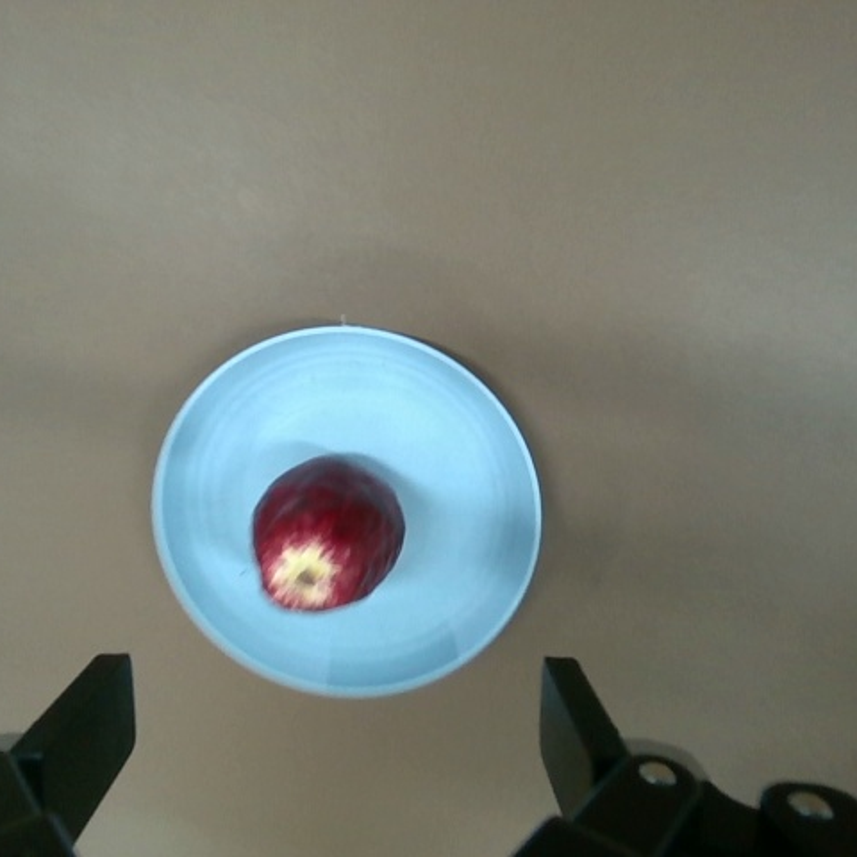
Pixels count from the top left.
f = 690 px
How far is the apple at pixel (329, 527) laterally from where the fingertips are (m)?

0.012 meters left, approximately.

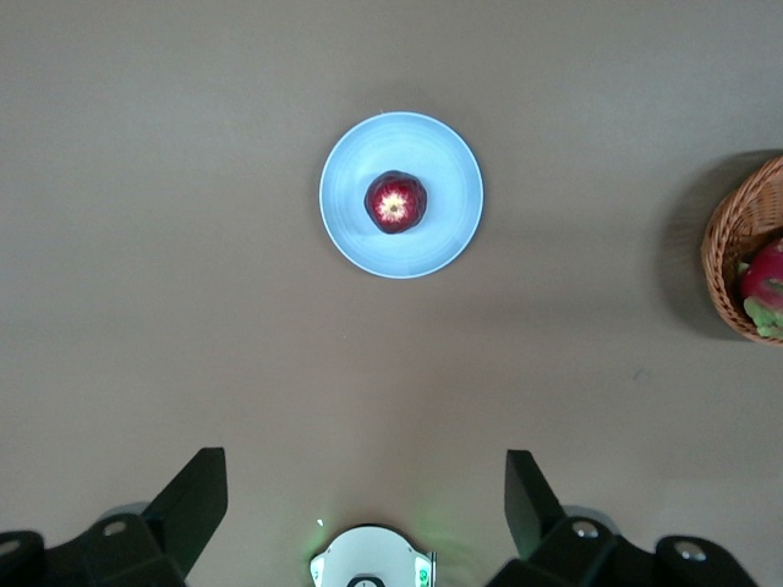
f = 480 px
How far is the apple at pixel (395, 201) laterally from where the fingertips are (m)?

0.010 meters right, approximately.

